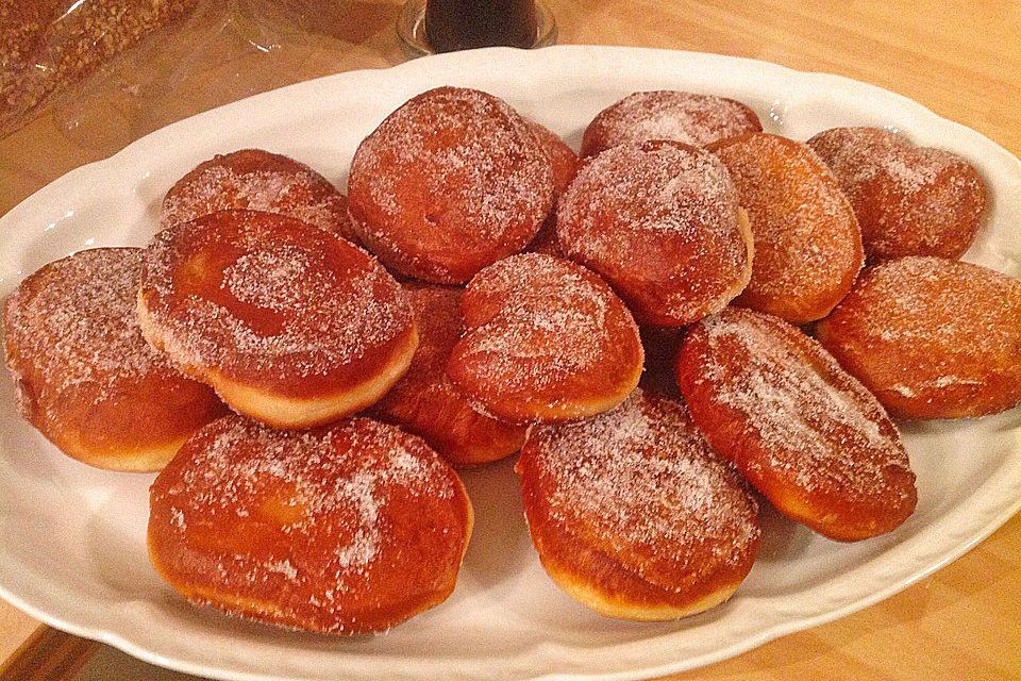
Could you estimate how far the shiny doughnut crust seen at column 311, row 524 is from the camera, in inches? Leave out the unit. 10.5
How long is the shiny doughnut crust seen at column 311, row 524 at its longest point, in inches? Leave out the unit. 3.6
